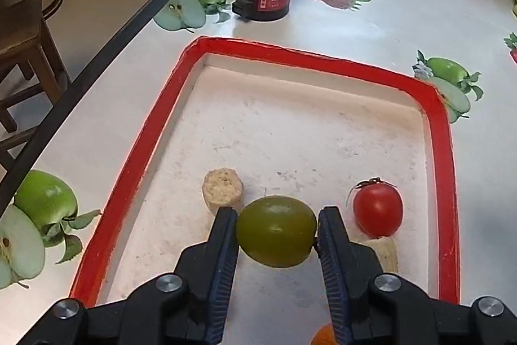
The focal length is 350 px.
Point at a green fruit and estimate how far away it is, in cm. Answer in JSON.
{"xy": [277, 227], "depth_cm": 11.0}
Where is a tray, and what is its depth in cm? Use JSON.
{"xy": [305, 125], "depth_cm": 26.2}
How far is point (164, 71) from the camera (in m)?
0.278
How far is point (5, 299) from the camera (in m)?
0.148
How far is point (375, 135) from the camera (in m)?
0.262
